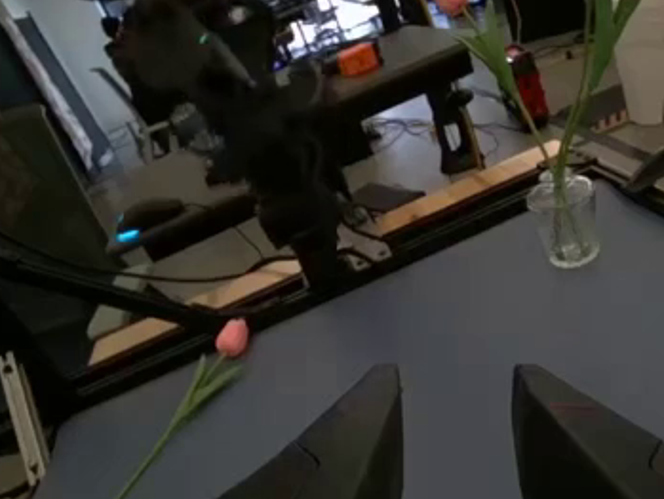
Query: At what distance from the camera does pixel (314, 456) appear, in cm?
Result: 7.0
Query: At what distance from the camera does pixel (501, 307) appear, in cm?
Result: 62.2
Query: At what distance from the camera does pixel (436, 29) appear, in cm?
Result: 127.9
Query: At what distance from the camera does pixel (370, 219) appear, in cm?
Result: 87.9
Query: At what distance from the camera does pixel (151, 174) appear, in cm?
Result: 142.0
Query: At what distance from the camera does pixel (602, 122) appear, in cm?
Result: 310.2
